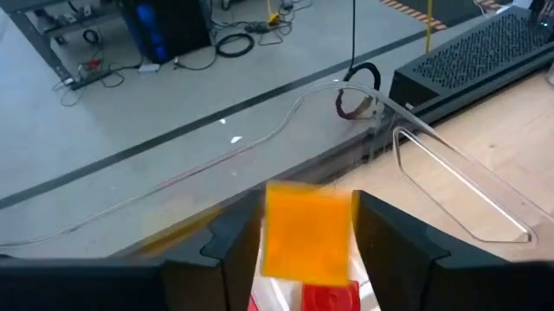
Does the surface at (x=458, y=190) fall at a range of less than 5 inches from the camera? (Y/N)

N.

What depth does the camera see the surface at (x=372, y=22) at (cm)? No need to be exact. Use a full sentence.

From the lens, the surface at (x=372, y=22) is about 215 centimeters away.

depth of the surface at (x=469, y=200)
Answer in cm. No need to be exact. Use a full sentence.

Measured from the camera, the surface at (x=469, y=200) is 22 centimeters away.

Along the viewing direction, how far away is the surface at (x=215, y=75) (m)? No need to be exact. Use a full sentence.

Relative to the camera, the surface at (x=215, y=75) sits at a depth of 1.92 meters.

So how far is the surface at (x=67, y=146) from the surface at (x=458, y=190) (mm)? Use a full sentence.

A string stretched from the surface at (x=67, y=146) to the surface at (x=458, y=190) would measure 1965 millimeters.

